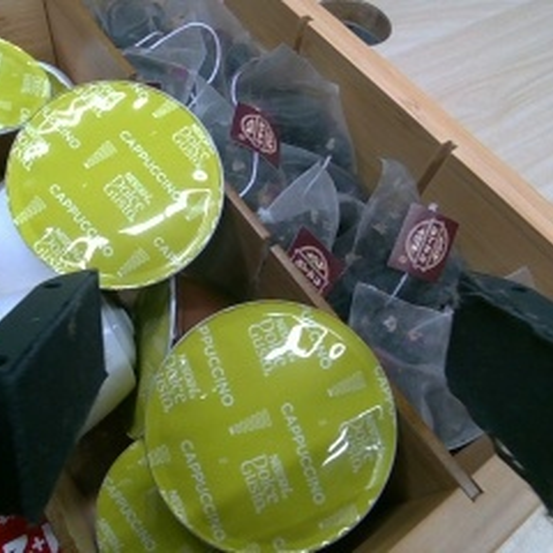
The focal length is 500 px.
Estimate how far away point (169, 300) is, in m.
0.13
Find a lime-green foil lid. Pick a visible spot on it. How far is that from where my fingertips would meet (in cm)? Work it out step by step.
Where the fingertips would meet: pixel (275, 309), depth ≈ 11.4 cm
Lime-green foil lid: pixel (270, 413), depth ≈ 10.1 cm
Forward = object depth − fingertip depth = 10.1 − 11.4 = -1.3 cm
Right of the fingertips ≈ -0.2 cm
Down from the fingertips ≈ 2.0 cm
Straight-line distance = √(forward² + right² + down²) = √((-1.3)² + (-0.2)² + 2.0²) = 2.4 cm
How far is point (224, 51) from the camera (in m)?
0.18
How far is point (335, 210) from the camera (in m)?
0.15
